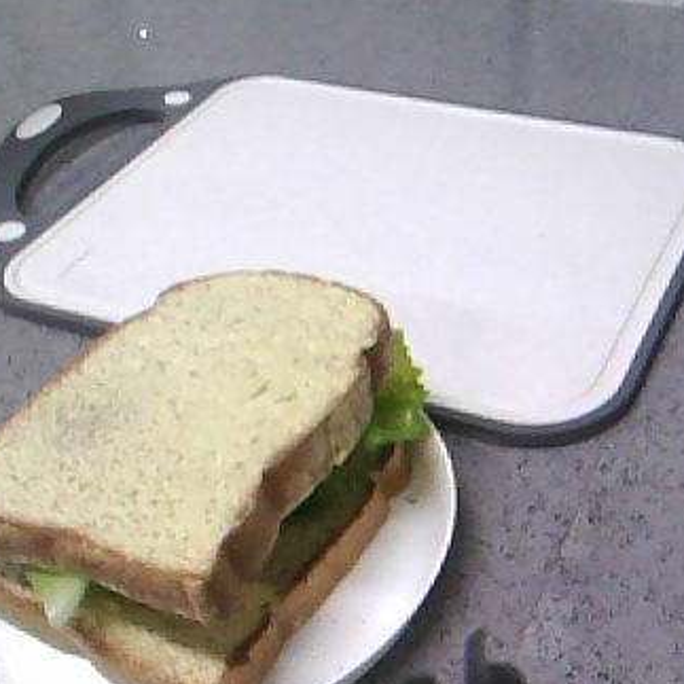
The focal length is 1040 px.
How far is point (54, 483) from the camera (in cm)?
32.0
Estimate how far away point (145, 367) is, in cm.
35.9
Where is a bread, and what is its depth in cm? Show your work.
Pixel: (219, 401)
Opposite edges: (56, 566), (370, 297)
Span in pixels = √((370 - 56)² + (566 - 297)²) = 413 px
Real span ≈ 13.9 cm
Depth = focal length · real span / span in pixels = 1040 · 13.9 / 413 = 35.0 cm
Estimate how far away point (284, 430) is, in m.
0.321
